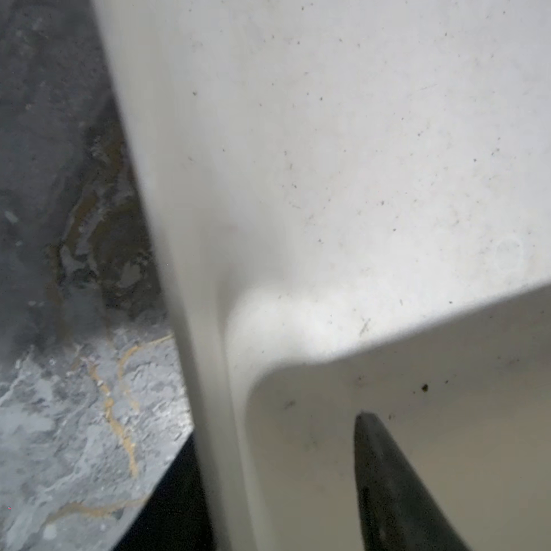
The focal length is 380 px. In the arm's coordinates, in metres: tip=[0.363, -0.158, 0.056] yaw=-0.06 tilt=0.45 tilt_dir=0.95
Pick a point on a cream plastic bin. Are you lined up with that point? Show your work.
Cream plastic bin: pixel (484, 125)
Spot straight below the gripper: (259, 364)
Gap right in the image ≈ 0.078 m
Gap up in the image ≈ 0.079 m
Image right, in the arm's axes = (cos(yaw), sin(yaw)) = (cos(-0.06), sin(-0.06)) = (0.998, -0.060)
Image up, in the arm's axes = (-sin(yaw), cos(yaw)) = (0.060, 0.998)
Move = gap right · image right + gap up · image up = 0.078 · (0.998, -0.060) + 0.079 · (0.060, 0.998) = (0.083, 0.074) m
Goal = tip + move = (0.363, -0.158) + (0.083, 0.074) = (0.446, -0.084) m
Distance to move = √(0.083² + 0.074²) = 0.111 m
Lined up (within 0.02 m)? 0.111 ≥ 0.02, so no
